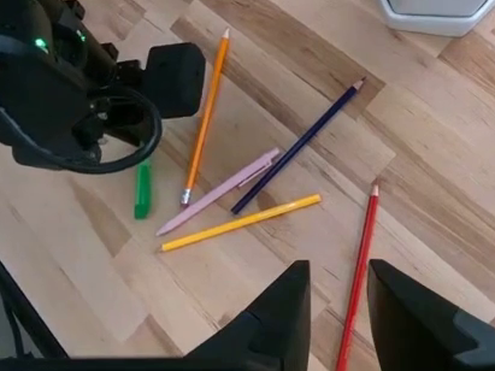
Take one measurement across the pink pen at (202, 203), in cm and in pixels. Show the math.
Real span: about 14.3 cm
Opposite edges: (156, 235), (277, 153)
Span in the image = sqrt((277 - 156)^2 + (235 - 153)^2) = 146 px
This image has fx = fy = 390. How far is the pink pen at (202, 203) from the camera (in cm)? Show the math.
Depth = focal length * real span / span in the image = 390 * 14.3 / 146 = 38.2 cm
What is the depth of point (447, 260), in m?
0.316
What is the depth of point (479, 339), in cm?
6.3
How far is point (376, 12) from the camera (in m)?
0.362
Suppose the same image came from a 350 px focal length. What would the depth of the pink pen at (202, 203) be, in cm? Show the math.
Depth = focal length * real span / span in the image = 350 * 14.3 / 146 = 34.3 cm
